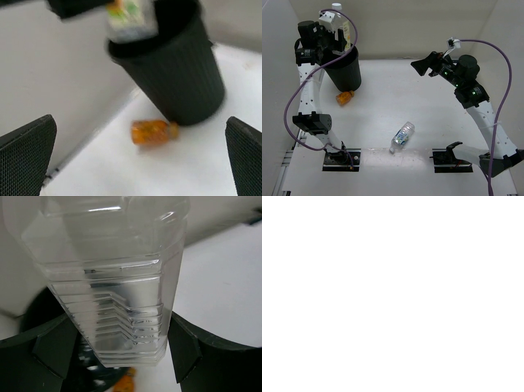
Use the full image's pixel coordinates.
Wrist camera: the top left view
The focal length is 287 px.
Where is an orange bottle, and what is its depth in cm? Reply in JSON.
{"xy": [152, 130], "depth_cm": 71.9}
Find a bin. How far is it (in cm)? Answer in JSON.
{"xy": [177, 76], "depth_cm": 62.6}
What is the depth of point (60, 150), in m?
0.952
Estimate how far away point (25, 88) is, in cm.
81.8
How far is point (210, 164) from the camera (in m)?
0.637
